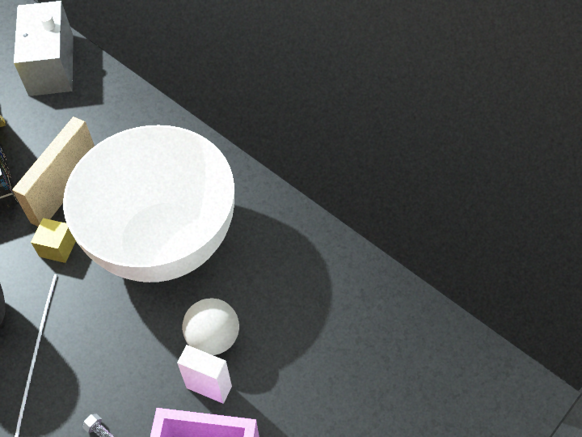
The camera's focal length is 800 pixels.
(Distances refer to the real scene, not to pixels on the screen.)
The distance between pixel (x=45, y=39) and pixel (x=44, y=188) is 0.214 m.
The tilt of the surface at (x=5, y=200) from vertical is 0 deg.
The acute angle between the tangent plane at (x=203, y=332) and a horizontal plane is 37 deg.
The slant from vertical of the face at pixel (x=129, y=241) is 90 deg.
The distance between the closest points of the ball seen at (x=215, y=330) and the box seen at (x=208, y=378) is 0.012 m.
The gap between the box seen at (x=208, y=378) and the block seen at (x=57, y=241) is 0.197 m.
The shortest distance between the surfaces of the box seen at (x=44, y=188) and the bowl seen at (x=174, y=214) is 0.045 m.
